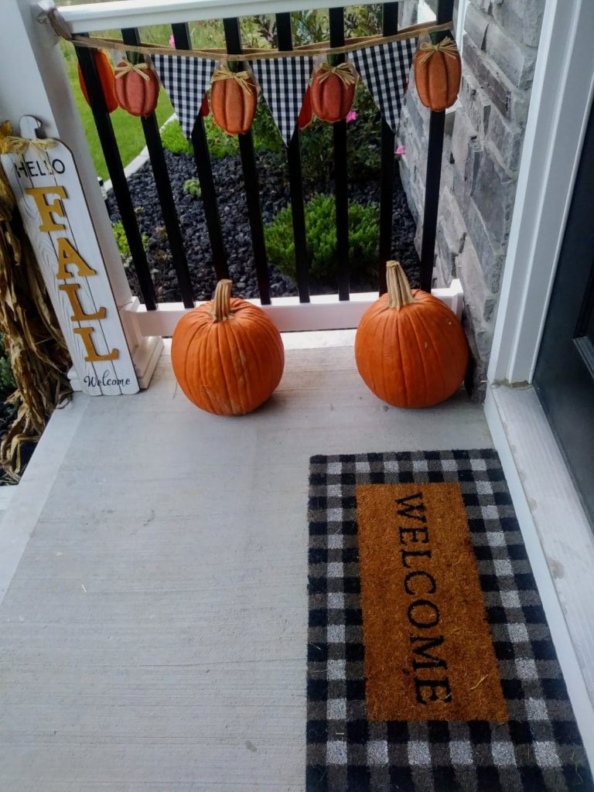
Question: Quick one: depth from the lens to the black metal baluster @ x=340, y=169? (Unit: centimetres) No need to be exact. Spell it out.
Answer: two hundred twenty-six centimetres

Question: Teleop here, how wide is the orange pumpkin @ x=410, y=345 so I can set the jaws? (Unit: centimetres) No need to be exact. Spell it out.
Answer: twenty-six centimetres

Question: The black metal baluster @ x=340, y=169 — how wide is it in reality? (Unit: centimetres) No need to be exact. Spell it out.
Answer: two centimetres

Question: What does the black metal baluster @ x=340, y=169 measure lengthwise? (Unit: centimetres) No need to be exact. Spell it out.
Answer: seventy-one centimetres

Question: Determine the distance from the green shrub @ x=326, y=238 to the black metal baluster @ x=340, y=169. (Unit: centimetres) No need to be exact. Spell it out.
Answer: fifty-four centimetres

